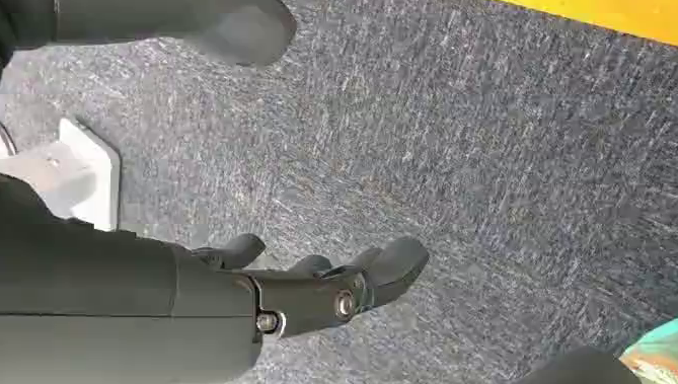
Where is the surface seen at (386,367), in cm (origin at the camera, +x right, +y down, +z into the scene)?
(9.2, 34.5, 86.7)

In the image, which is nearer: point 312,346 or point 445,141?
point 445,141

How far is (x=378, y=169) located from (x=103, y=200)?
969 mm

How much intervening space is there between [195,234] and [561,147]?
2.842 ft

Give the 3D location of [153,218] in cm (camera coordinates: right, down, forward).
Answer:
(-53.0, 7.5, 121.3)

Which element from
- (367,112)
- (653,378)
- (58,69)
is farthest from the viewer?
(58,69)

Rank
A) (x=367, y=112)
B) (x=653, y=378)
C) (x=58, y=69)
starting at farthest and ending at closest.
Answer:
(x=58, y=69)
(x=367, y=112)
(x=653, y=378)

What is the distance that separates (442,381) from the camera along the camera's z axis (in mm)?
803

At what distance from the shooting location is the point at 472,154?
66.5 cm

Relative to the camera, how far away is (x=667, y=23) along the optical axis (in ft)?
1.676

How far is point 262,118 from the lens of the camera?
882 millimetres

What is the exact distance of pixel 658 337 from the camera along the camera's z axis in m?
0.553

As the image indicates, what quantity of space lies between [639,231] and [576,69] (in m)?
0.218

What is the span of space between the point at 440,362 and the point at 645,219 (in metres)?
0.404

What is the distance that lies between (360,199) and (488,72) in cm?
30.1

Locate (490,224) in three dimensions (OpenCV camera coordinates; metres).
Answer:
(0.226, 0.049, 0.678)

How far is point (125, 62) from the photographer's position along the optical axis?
110.8cm

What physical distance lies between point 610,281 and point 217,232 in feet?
2.633

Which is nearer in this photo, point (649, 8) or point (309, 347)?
point (649, 8)

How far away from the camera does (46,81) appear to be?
1379 millimetres

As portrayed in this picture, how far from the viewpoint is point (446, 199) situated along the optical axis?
2.319 ft

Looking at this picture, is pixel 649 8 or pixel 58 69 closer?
pixel 649 8

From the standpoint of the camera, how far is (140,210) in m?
1.240
